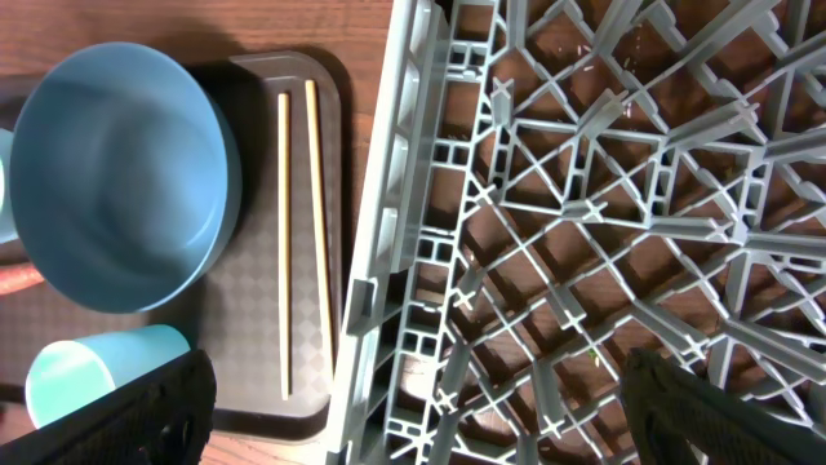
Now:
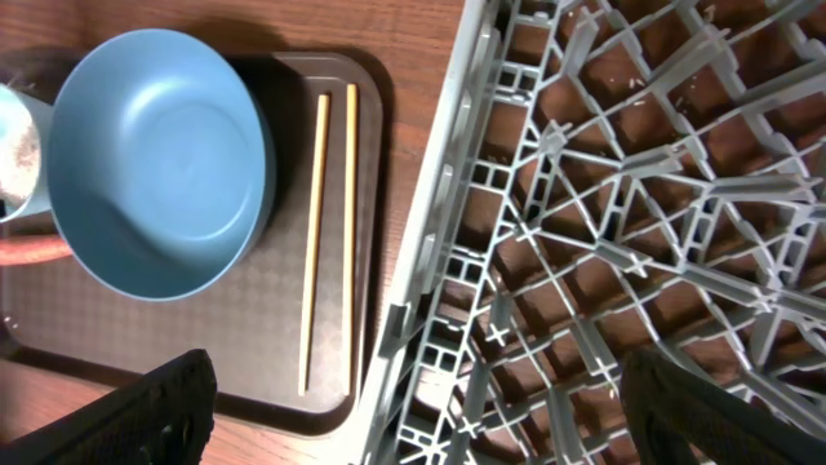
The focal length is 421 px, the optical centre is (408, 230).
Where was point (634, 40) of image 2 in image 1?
[574, 6]
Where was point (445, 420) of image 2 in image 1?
[432, 407]
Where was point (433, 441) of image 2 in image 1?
[421, 430]
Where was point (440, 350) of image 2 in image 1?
[420, 335]
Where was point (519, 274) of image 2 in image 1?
[491, 250]
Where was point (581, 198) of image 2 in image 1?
[541, 163]
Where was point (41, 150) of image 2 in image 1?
[4, 178]
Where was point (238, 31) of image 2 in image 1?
[195, 42]
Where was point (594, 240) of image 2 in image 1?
[559, 206]
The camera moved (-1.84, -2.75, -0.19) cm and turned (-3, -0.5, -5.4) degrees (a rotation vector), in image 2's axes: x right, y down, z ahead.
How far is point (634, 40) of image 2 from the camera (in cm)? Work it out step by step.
Match in image 1: (574, 6)
Lens distortion: small
With the camera's turn undone = (574, 6) rotated by (3, 0.5, 5.4) degrees = (605, -6)
Disparity in y = -6 − 40 = -46 px
Pixels from centre = -6 − 230 = -236 px
Depth = (focal length × move down − pixels from centre × move ahead) ÷ disparity = (421 × (-2.75) − (-236) × (-0.19)) ÷ (-46) = (-1157.75 − 44.84) ÷ (-46) = -1202.59 ÷ (-46) = 26.1 cm
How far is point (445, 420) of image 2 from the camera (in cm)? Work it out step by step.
Match in image 1: (432, 407)
Lens distortion: small
With the camera's turn undone = (432, 407) rotated by (3, 0.5, 5.4) degrees = (420, 383)
Disparity in y = 383 − 420 = -37 px
Pixels from centre = 383 − 230 = 153 px
Depth = (focal length × move down − pixels from centre × move ahead) ÷ disparity = (421 × (-2.75) − 153 × (-0.19)) ÷ (-37) = (-1157.75 − (-29.07)) ÷ (-37) = -1128.68 ÷ (-37) = 30.5 cm
